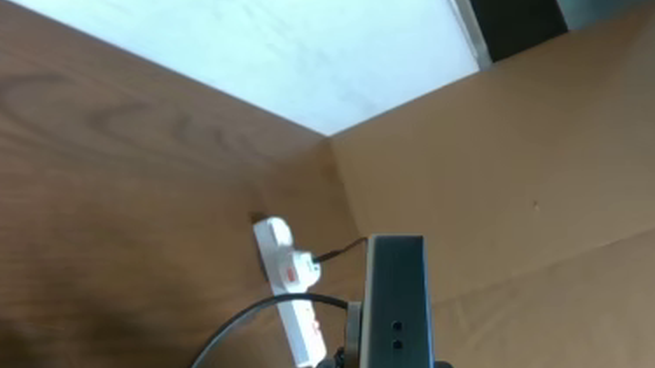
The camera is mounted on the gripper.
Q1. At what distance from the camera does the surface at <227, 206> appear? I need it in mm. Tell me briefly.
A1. Approximately 767 mm.

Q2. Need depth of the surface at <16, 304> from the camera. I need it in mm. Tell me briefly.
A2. Looks like 443 mm.

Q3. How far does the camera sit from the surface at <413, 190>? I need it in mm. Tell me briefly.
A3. Close to 1143 mm.

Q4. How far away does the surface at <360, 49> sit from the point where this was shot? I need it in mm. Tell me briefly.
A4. 881 mm from the camera.

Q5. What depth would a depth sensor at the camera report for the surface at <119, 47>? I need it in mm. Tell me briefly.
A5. Roughly 685 mm from the viewpoint.

